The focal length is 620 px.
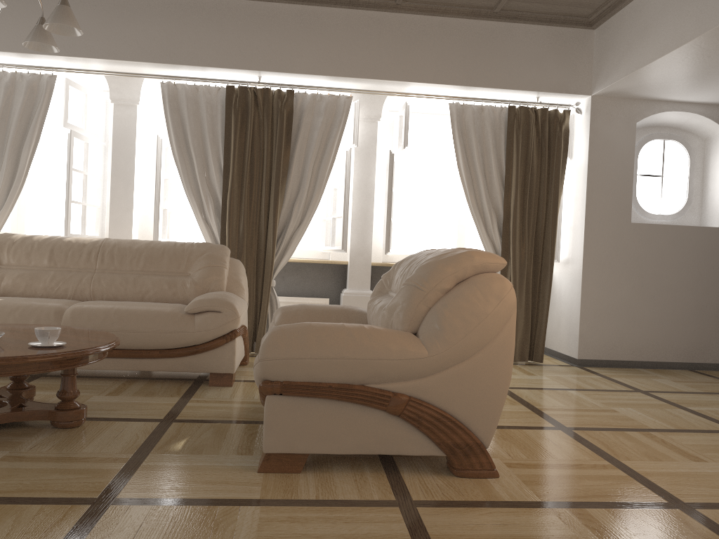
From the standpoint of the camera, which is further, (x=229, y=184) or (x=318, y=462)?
(x=229, y=184)

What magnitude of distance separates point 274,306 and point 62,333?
2246 mm

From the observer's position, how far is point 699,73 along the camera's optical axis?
4.56m

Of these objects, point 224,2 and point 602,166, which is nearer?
point 224,2

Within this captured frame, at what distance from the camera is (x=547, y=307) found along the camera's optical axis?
210 inches

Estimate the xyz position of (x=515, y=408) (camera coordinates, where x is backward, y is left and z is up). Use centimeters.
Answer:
(-364, -91, -81)

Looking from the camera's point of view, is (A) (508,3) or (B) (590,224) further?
(B) (590,224)

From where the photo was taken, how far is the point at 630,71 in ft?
15.3

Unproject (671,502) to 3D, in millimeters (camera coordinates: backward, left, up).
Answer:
(-2251, -1128, -844)

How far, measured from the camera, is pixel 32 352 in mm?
2504

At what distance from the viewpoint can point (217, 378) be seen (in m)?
3.86

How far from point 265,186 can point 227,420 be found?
8.20ft

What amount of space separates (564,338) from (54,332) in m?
4.31

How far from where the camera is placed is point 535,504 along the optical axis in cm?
217

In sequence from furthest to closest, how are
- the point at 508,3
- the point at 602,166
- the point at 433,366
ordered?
the point at 602,166, the point at 508,3, the point at 433,366

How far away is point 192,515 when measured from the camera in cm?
196

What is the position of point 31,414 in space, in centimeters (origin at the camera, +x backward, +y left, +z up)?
(-279, 147, -65)

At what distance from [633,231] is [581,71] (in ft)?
4.69

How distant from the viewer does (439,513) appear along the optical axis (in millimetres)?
2061

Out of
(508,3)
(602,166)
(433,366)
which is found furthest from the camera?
(602,166)

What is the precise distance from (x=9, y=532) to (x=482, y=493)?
5.00ft

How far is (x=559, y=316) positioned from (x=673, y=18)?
8.65ft

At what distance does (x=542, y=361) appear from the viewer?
17.5 feet
